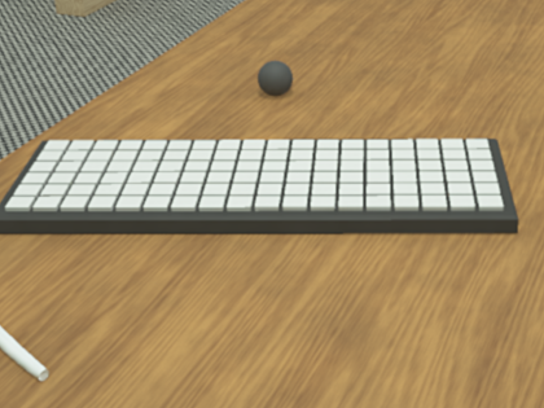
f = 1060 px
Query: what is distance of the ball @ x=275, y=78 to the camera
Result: About 36.5 in
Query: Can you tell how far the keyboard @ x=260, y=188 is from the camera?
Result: About 29.4 in
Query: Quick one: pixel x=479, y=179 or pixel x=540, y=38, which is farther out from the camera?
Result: Pixel x=540, y=38
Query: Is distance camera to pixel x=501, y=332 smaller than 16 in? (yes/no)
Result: No
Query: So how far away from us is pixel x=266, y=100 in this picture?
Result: About 37.0 in
